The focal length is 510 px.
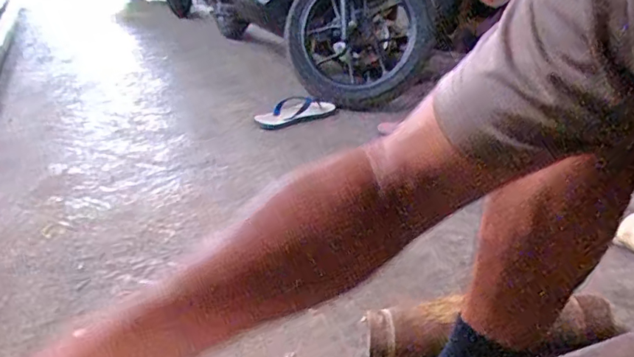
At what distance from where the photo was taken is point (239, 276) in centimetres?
32.1

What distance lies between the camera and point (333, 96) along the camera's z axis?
1537 mm

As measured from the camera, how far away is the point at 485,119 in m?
0.284

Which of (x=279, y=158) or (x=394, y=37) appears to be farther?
(x=394, y=37)

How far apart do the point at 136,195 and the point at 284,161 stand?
1.554ft

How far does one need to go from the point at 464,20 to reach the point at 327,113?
702 millimetres

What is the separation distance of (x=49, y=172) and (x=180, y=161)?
0.950 feet

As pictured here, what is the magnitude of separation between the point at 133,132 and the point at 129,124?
0.029 m

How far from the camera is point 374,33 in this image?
1.588 m

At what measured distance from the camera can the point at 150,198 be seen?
1143mm

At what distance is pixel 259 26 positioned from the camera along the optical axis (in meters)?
1.890

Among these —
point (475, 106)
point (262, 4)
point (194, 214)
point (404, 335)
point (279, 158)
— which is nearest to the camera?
point (475, 106)

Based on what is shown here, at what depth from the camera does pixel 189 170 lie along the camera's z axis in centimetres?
127.2

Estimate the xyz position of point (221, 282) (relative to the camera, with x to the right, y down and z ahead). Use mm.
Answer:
(-59, 64, 313)

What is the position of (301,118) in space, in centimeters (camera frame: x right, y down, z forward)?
(-4.4, -17.5, 147.6)

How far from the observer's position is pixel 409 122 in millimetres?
345

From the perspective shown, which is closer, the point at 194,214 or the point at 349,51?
the point at 194,214

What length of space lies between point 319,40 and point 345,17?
0.104 metres

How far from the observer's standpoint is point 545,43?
0.250 meters

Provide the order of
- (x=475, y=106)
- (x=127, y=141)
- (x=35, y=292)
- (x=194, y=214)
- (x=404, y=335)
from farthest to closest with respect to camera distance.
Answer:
(x=127, y=141) > (x=194, y=214) > (x=35, y=292) > (x=404, y=335) > (x=475, y=106)

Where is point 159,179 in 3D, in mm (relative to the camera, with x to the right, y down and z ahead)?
(-373, 3, 1203)

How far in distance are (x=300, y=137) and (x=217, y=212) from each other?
455mm

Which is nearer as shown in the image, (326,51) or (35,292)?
(35,292)
